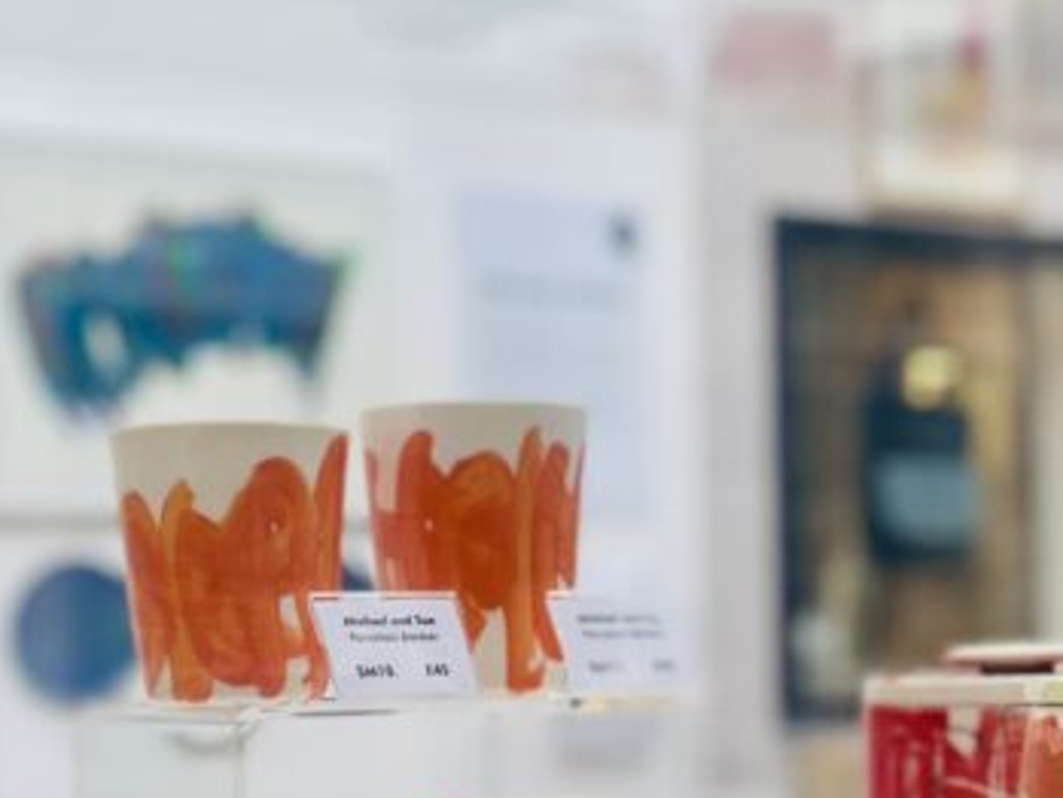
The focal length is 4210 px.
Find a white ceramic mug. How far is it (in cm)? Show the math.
Position in the image: (482, 522)
Edges: (440, 406), (540, 689)
Size in pixels = sqrt((540 - 440)^2 + (689 - 406)^2) = 300 px
Real size: about 10.6 cm
Depth = focal length * real size / size in pixels = 4210 * 10.6 / 300 = 148.8 cm
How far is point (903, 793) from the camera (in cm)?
160.4
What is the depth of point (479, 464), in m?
1.477
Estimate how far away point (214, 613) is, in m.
1.442
